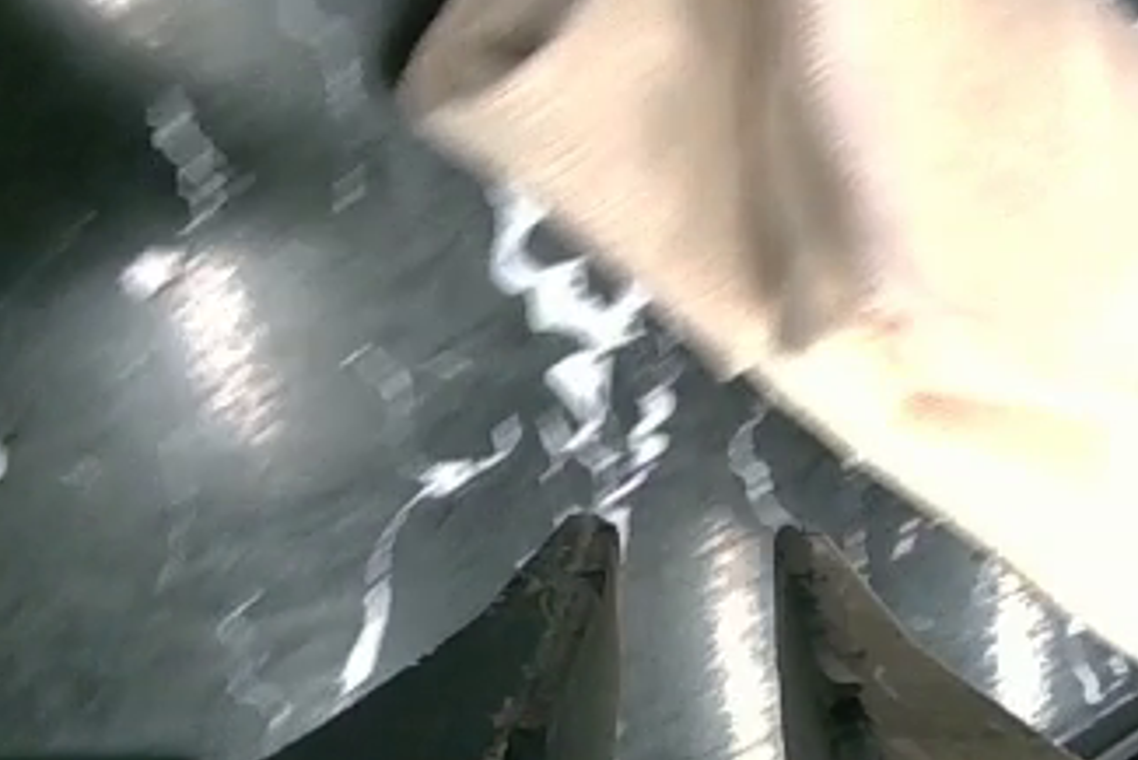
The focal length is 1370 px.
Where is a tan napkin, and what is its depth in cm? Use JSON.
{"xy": [793, 68], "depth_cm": 18.5}
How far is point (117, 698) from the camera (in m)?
0.202
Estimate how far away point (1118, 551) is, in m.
0.304
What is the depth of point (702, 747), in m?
0.277
